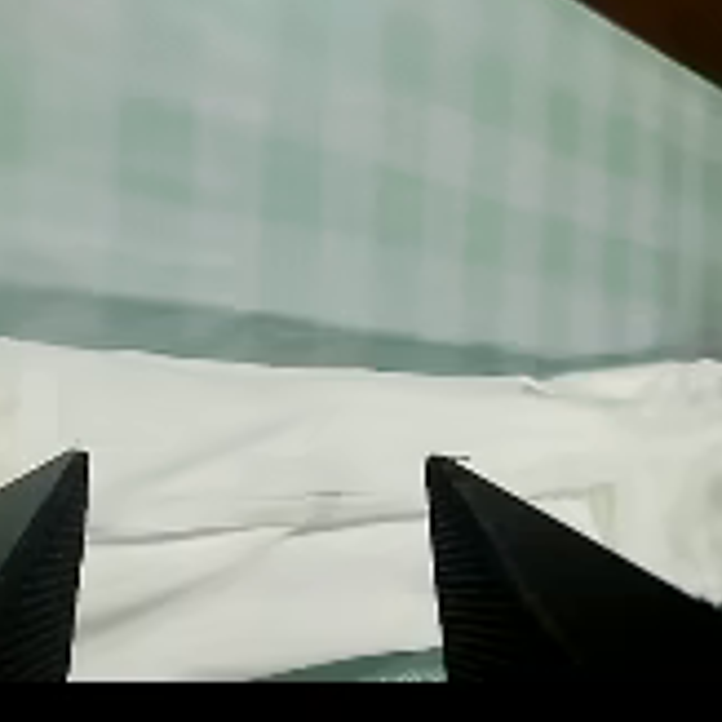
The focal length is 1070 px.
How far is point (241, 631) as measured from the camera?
1.474 feet

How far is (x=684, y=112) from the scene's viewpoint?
0.780 metres

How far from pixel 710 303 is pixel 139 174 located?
54.5cm

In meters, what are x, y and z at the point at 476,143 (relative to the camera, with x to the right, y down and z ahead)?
(0.062, -0.117, 0.576)

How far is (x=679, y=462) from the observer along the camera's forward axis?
2.530 ft

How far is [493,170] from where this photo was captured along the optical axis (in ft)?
1.935

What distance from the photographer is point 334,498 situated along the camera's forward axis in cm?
49.4

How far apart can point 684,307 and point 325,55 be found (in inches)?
15.83

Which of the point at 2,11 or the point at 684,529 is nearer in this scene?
the point at 2,11

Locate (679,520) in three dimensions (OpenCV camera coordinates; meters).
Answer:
(0.222, 0.111, 0.770)

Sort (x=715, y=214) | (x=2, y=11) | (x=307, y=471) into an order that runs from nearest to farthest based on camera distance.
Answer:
(x=2, y=11)
(x=307, y=471)
(x=715, y=214)

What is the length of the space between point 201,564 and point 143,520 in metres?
0.037

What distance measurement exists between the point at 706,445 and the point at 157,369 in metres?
0.514

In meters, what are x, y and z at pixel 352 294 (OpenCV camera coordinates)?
(-0.004, -0.031, 0.499)

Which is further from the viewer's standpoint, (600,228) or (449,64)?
(600,228)

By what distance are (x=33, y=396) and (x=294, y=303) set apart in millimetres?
138

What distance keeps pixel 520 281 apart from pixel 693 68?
303mm

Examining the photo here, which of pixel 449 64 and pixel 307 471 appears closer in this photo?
pixel 307 471

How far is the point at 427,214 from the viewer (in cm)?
54.4

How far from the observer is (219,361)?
436 millimetres

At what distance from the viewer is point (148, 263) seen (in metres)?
0.406

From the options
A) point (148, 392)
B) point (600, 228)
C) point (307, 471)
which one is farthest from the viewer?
point (600, 228)

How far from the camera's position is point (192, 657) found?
429 mm
